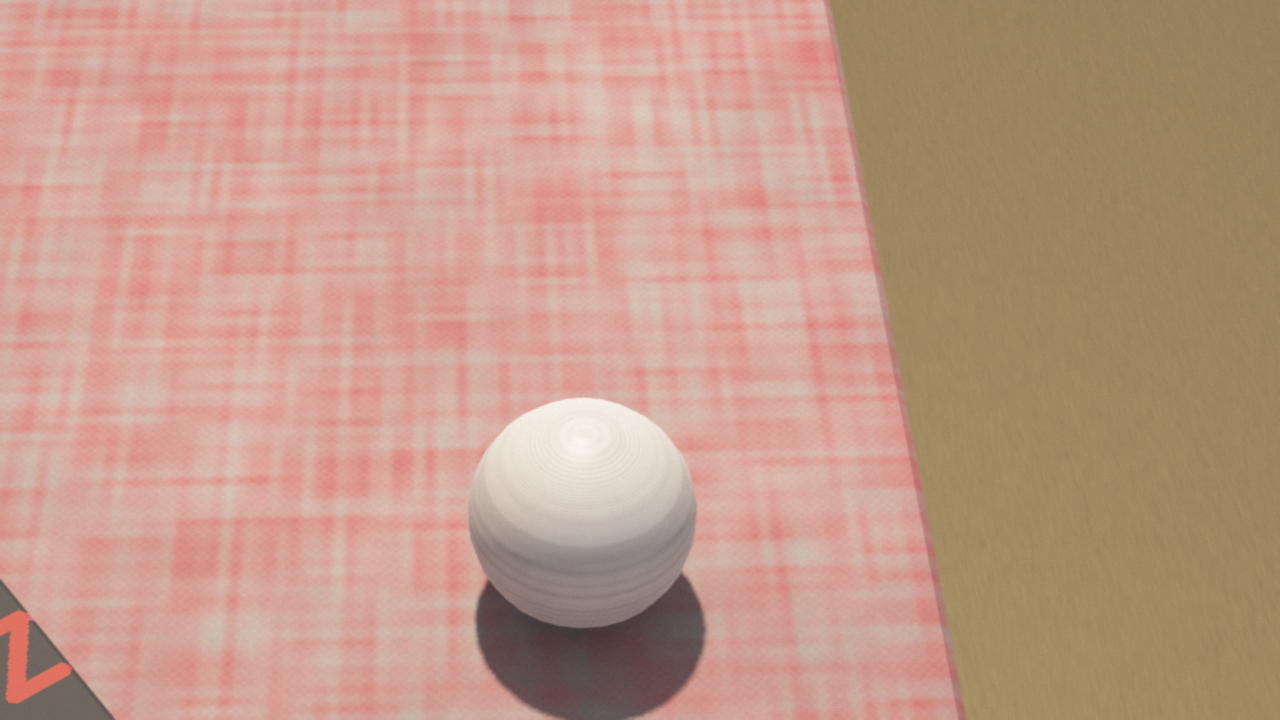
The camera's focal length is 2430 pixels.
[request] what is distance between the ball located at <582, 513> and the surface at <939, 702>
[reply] 7.8 centimetres
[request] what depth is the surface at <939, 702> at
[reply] 45.2 centimetres
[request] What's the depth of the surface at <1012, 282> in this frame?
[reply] 146.0 centimetres
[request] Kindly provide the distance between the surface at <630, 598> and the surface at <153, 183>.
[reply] 17.4 centimetres
